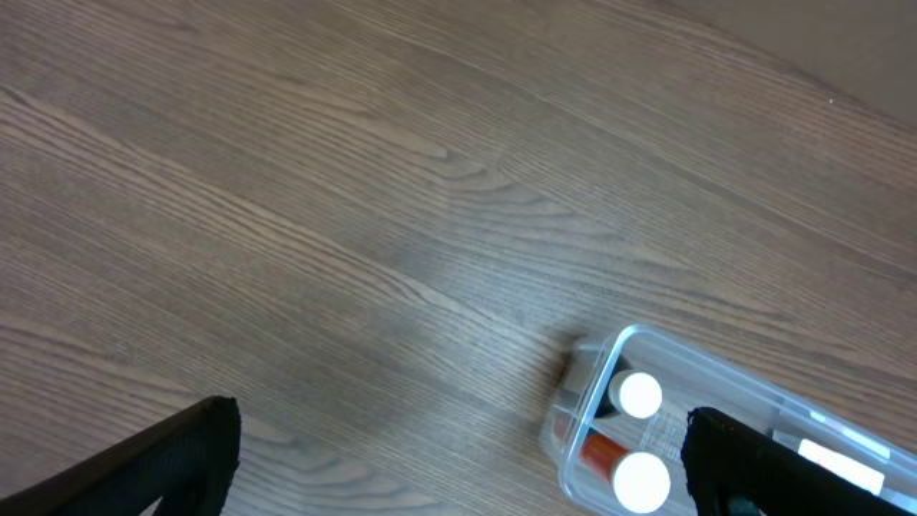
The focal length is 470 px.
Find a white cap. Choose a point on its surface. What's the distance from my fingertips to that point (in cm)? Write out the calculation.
Where the fingertips would meet: at (455, 424), depth ≈ 9.5 cm
White cap: at (641, 482), depth ≈ 27.5 cm
Forward = object depth - fingertip depth = 27.5 - 9.5 = 18.0 cm
Right of the fingertips ≈ 10.9 cm
Down from the fingertips ≈ 9.9 cm
Straight-line distance = √(forward² + right² + down²) = √(18.0² + 10.9² + 9.9²) = 23.3 cm
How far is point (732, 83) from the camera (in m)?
0.48
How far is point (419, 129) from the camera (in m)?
0.43
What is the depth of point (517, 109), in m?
0.45
